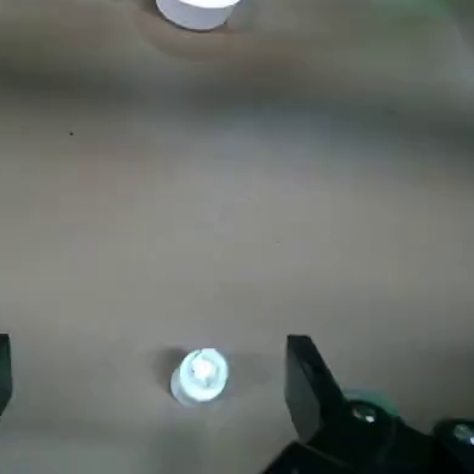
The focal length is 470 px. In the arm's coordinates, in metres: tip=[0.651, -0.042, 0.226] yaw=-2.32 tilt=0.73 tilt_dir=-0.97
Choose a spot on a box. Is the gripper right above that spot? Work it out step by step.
Box: at (200, 376)
Where the gripper would land: (112, 424)
Error right in the image ≈ 0.055 m
Error up in the image ≈ 0.027 m
Image right, in the arm's axes = (cos(yaw), sin(yaw)) = (cos(-2.32), sin(-2.32)) = (-0.681, -0.732)
Image up, in the arm's axes = (-sin(yaw), cos(yaw)) = (0.732, -0.681)
Move = error right · image right + error up · image up = 0.055 · (-0.681, -0.732) + 0.027 · (0.732, -0.681) = (-0.018, -0.059) m
Target = tip + move = (0.651, -0.042) + (-0.018, -0.059) = (0.633, -0.101) m
Length of the move = √((-0.018)² + (-0.059)²) = 0.062 m
Lined up (within 0.02 m)? 0.062 ≥ 0.02, so no
